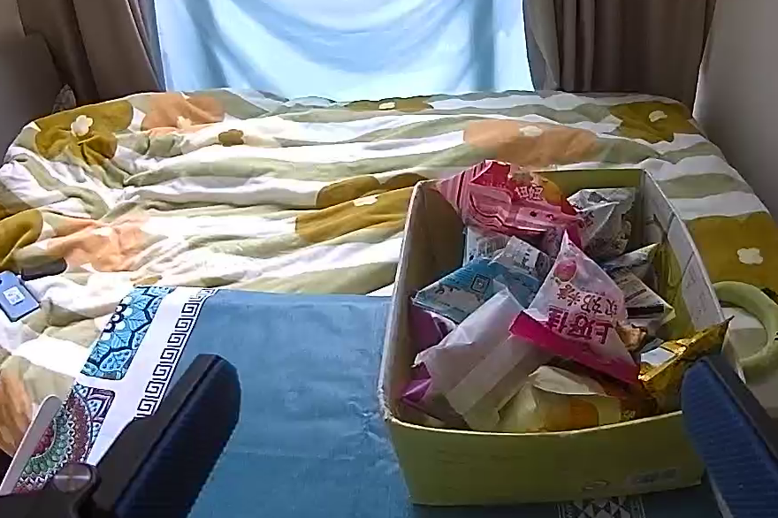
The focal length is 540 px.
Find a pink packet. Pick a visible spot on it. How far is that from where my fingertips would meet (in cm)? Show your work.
Where the fingertips would meet: at (462, 357), depth ≈ 12.9 cm
Pink packet: at (496, 198), depth ≈ 47.4 cm
Ahead = object depth - fingertip depth = 47.4 - 12.9 = 34.5 cm
Right of the fingertips ≈ 3.2 cm
Down from the fingertips ≈ -4.5 cm
Total distance = √(ahead² + right² + down²) = √(34.5² + 3.2² + (-4.5)²) = 34.9 cm
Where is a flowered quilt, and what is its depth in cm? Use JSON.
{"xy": [167, 190], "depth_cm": 113.1}
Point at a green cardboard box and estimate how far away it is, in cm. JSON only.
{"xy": [629, 457], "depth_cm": 32.6}
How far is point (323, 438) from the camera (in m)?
0.441
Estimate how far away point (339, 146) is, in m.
1.234
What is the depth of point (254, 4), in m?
1.565
